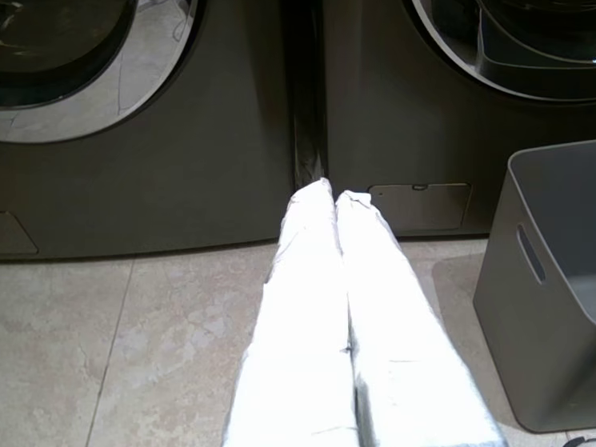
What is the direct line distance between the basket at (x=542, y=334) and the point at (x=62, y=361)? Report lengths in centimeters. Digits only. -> 71.9
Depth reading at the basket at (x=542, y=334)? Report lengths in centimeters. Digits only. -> 61.4
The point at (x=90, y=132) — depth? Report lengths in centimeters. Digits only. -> 71.1
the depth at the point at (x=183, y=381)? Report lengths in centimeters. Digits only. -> 80.6
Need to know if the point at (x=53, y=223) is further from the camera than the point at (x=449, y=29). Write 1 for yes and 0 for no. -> 1
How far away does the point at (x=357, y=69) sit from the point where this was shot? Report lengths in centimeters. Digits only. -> 68.1
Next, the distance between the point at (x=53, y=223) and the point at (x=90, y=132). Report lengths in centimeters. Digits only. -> 25.4
